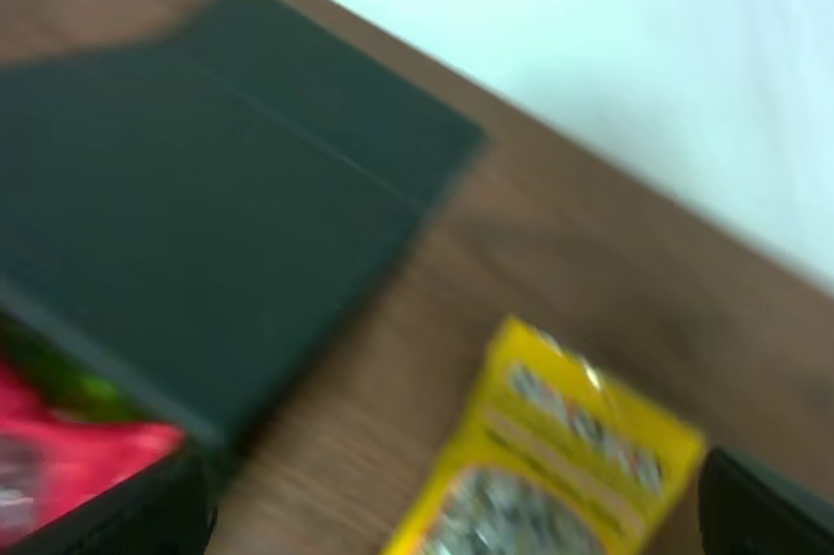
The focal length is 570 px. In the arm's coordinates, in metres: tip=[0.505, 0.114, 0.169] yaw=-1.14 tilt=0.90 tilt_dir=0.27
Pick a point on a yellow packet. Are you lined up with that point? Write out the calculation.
Yellow packet: pixel (568, 461)
Going straight down, the gripper lands at: (365, 536)
Error right in the image: about 0.088 m
Error up in the image: about 0.032 m
Image right, in the arm's axes = (cos(yaw), sin(yaw)) = (cos(-1.14), sin(-1.14)) = (0.418, -0.909)
Image up, in the arm's axes = (-sin(yaw), cos(yaw)) = (0.909, 0.418)
Move = error right * image right + error up * image up = 0.088 * (0.418, -0.909) + 0.032 * (0.909, 0.418) = (0.066, -0.067) m
Goal = tip + move = (0.505, 0.114) + (0.066, -0.067) = (0.571, 0.047) m
Length of the move = sqrt(0.066^2 + (-0.067)^2) = 0.094 m
Lined up (within 0.02 m)? 0.094 >= 0.02, so no
